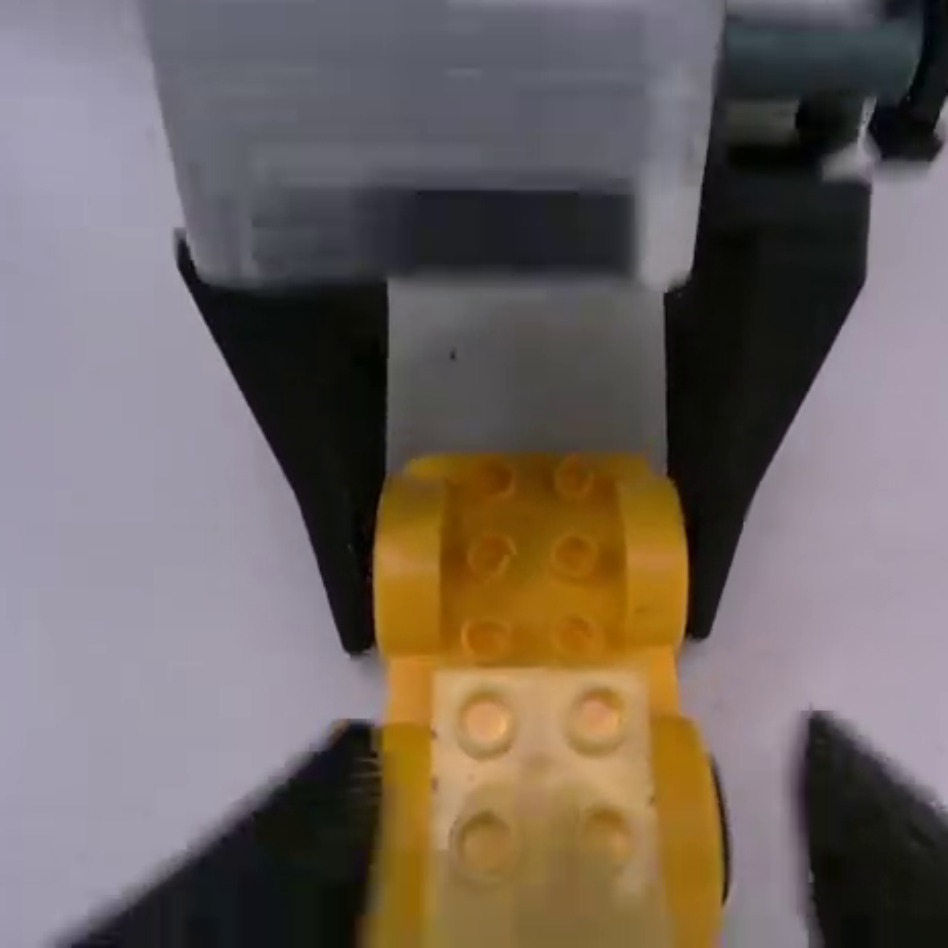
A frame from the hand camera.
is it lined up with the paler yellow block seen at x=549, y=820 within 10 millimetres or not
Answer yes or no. No
